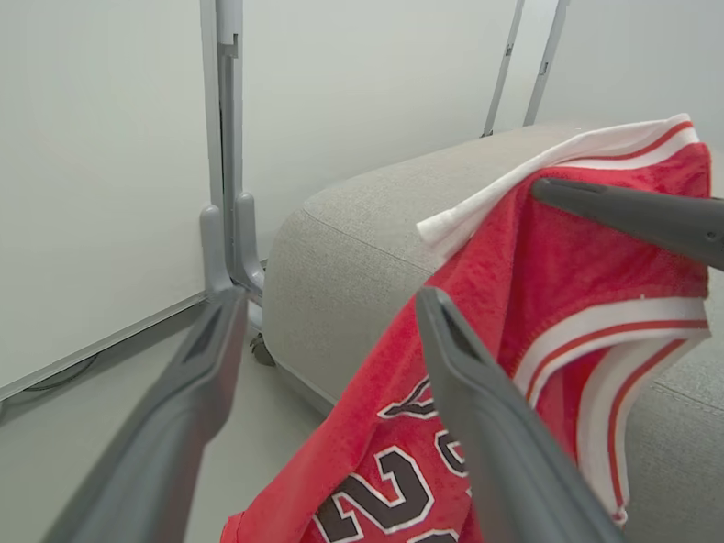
Between the point at (312, 387) and the cloth near (392, 504), which is at greater depth?
1: the point at (312, 387) 2: the cloth near (392, 504)
=> 1: the point at (312, 387)
What's the range from the camera to the point at (380, 293)?
1: 102 centimeters 2: 47 centimeters
=> 2: 47 centimeters
How much distance lies between the cloth near (392, 504) and the point at (666, 304), point to point?
1: 4 centimeters 2: 17 centimeters 3: 8 centimeters 4: 33 centimeters
=> 2: 17 centimeters
Which one is deeper in the image, the point at (284, 118) or the point at (422, 491)?
1: the point at (284, 118) 2: the point at (422, 491)
=> 1: the point at (284, 118)
how far is the point at (337, 300) from the point at (401, 125) in real life
1: 135 centimeters 2: 240 centimeters 3: 75 centimeters 4: 430 centimeters
=> 3: 75 centimeters
Tell me which of the point at (337, 300) and the point at (401, 125) is more distant from the lens.
1: the point at (337, 300) 2: the point at (401, 125)
=> 2: the point at (401, 125)
